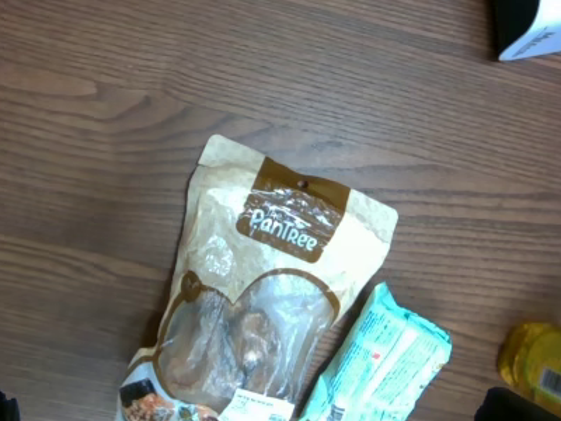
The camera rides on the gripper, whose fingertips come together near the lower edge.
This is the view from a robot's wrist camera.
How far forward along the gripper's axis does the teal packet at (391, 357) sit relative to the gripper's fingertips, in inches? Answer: Looks like 7.8 inches.
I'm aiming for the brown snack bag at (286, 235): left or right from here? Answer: From what I can see, right.
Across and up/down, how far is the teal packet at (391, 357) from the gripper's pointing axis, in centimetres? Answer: It's 12.0 centimetres right and 14.6 centimetres down.
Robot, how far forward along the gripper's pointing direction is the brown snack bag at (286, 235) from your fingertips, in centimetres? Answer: 23.8 centimetres or so.
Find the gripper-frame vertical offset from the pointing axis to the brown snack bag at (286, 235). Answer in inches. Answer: Move the gripper 2.5 inches down.
